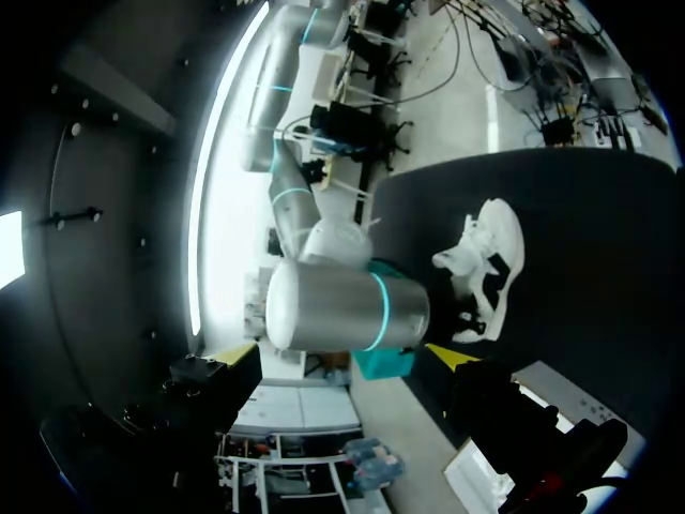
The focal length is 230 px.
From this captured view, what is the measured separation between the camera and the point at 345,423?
257.0cm

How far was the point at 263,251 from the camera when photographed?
320.7 centimetres

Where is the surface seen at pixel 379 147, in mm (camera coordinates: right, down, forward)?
(451, -1484, 2588)

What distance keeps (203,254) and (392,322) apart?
352.9cm

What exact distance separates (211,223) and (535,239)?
353.4cm

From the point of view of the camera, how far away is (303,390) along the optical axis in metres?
3.129

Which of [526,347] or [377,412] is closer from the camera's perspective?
[526,347]

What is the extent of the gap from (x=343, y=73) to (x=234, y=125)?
1.821 meters

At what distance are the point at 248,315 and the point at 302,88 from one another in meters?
3.830

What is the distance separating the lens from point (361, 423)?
2621mm

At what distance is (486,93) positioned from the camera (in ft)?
3.457

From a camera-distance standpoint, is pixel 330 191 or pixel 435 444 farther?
pixel 330 191

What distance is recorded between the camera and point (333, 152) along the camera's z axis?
236.3 cm

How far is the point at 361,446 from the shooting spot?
6.360 ft

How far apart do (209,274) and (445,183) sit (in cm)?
349.7

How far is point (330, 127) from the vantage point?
1.951m

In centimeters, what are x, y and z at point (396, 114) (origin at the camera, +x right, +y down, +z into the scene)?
(69.9, -199.4, 247.8)

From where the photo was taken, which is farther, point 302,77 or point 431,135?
point 302,77

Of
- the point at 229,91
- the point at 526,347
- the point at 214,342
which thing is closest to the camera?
the point at 526,347

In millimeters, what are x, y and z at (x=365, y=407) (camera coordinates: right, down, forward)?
(289, 1938, 2596)

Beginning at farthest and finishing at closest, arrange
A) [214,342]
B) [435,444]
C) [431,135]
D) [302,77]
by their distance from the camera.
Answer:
[214,342] > [302,77] > [431,135] > [435,444]

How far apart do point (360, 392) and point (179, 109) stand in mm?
4931

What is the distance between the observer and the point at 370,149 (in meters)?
2.515
